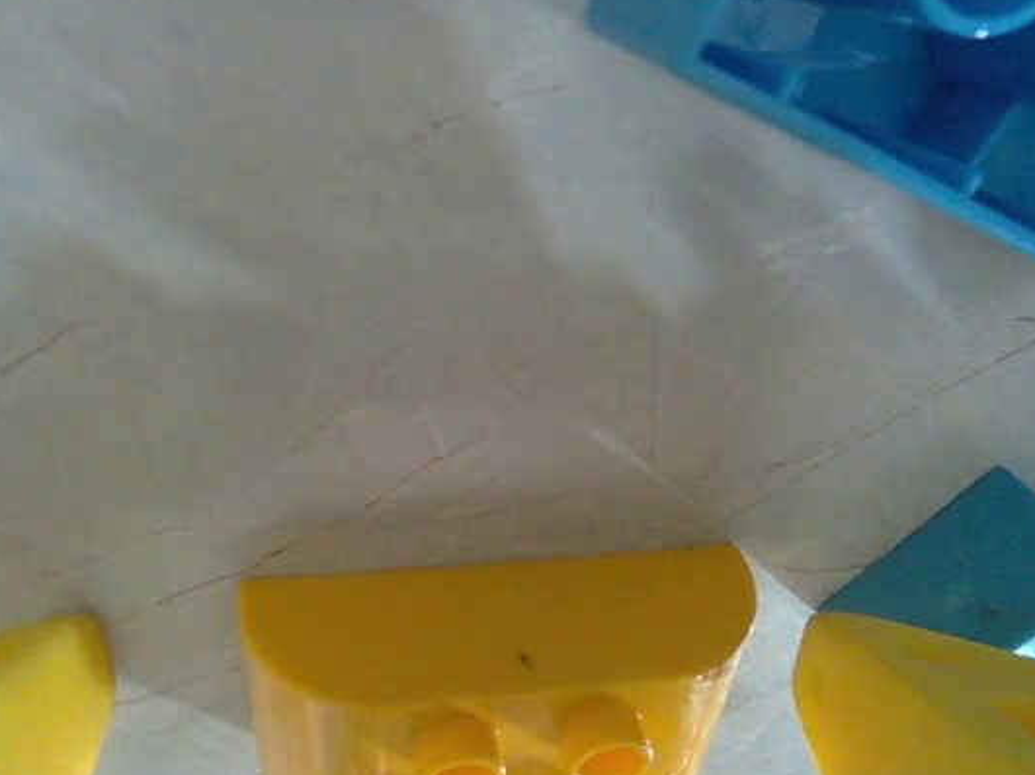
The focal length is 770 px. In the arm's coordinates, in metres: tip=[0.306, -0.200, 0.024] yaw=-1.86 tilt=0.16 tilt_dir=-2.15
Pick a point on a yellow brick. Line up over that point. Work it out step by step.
Yellow brick: pixel (498, 645)
Going straight down, the gripper lands at: (454, 655)
Error right in the picture ≈ 0.004 m
Error up in the picture ≈ 0.007 m
Picture right, in the arm's axes = (cos(yaw), sin(yaw)) = (cos(-1.86), sin(-1.86)) = (-0.285, -0.958)
Picture up, in the arm's axes = (-sin(yaw), cos(yaw)) = (0.958, -0.285)
Move = error right × picture right + error up × picture up = 0.004 × (-0.285, -0.958) + 0.007 × (0.958, -0.285) = (0.006, -0.006) m
Goal = tip + move = (0.306, -0.200) + (0.006, -0.006) = (0.312, -0.206) m
Length of the move = √(0.006² + (-0.006)²) = 0.008 m
Lined up before the move (within 0.02 m)? 0.008 < 0.02, so yes
